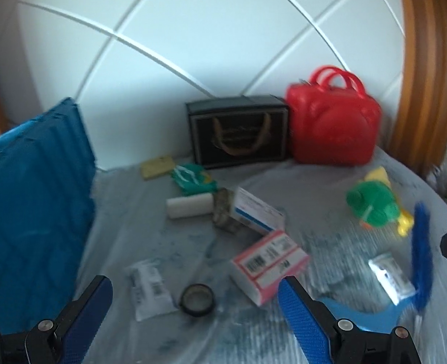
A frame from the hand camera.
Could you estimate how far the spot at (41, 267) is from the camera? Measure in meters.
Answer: About 0.21 meters from the camera.
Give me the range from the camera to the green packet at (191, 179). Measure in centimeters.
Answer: It's roughly 56 centimeters from the lens.
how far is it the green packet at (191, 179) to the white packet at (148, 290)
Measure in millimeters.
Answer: It comes to 299 millimeters.
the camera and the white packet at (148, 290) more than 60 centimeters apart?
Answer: Nope.
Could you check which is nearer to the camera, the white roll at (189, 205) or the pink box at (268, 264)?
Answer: The pink box is nearer the lens.
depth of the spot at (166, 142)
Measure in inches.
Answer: Looks like 28 inches.
